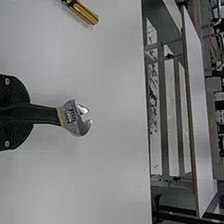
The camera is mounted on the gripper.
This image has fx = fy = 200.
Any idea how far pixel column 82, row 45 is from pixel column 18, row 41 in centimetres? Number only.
13.3
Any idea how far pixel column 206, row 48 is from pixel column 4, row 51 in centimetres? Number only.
805.8
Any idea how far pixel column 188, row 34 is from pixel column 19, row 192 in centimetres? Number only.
131.8
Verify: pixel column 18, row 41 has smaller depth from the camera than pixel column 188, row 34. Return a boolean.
True
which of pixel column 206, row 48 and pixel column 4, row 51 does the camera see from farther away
pixel column 206, row 48
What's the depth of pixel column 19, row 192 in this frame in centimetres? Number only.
22.3
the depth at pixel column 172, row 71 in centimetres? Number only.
379.2
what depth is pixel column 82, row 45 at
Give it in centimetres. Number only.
35.3
